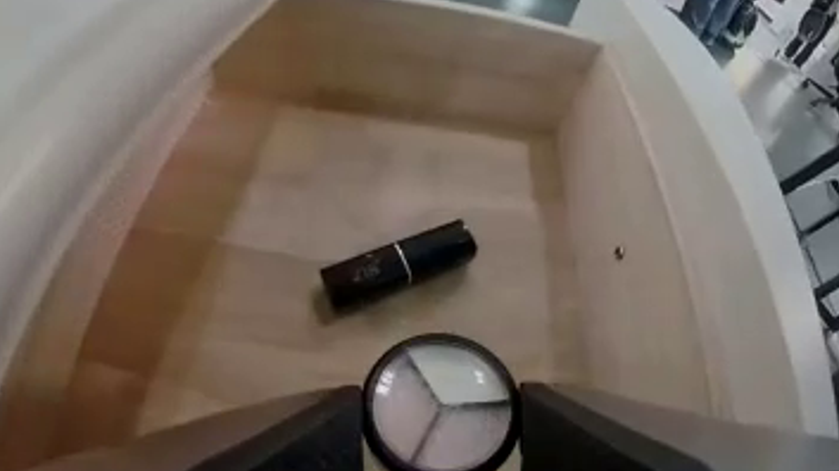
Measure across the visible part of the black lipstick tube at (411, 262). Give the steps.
Physical span: about 7.5 cm
Edges: (324, 294), (474, 240)
Span in the image = sqrt((474 - 324)^2 + (294 - 240)^2) = 159 px
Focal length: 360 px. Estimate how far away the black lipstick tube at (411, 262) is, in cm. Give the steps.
Distance = focal length * physical span / span in the image = 360 * 7.5 / 159 = 17.0 cm
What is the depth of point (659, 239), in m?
0.134
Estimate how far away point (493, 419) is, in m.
0.093
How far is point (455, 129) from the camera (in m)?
0.235
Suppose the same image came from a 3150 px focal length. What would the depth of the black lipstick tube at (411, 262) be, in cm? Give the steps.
Distance = focal length * physical span / span in the image = 3150 * 7.5 / 159 = 148.6 cm
